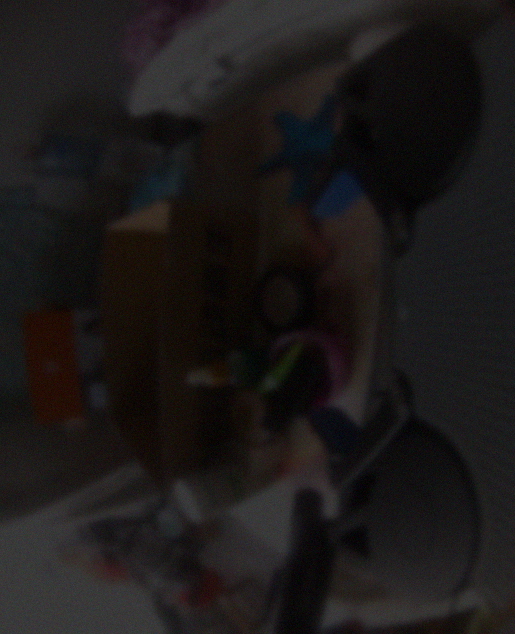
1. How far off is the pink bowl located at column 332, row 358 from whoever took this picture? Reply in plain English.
Roughly 22.6 centimetres from the viewpoint.
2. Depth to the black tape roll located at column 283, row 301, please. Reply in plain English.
Roughly 28.6 centimetres.
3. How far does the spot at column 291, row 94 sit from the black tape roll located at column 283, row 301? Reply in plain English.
The distance is about 23.7 centimetres.
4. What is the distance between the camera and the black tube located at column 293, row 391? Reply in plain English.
Around 22.5 centimetres.
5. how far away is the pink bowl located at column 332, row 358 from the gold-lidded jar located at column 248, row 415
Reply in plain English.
The distance is about 10.3 centimetres.
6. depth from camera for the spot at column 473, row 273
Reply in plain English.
The camera is 3.6 centimetres from the spot at column 473, row 273.
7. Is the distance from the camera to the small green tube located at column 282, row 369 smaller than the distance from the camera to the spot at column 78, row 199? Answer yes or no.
Yes.
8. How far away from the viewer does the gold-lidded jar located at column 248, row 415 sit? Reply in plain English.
That's 27.6 centimetres.
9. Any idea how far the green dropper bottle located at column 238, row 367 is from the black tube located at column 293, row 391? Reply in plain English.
About 6.2 centimetres.
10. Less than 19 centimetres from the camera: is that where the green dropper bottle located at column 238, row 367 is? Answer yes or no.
No.
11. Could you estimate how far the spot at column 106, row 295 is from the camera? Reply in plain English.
The spot at column 106, row 295 sits about 42.1 centimetres away.
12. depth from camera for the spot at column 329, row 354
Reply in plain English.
The depth is 22.6 centimetres.
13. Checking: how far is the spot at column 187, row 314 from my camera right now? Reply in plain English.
Close to 26.8 centimetres.
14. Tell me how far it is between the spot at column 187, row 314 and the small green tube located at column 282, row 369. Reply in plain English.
It's about 9.8 centimetres.
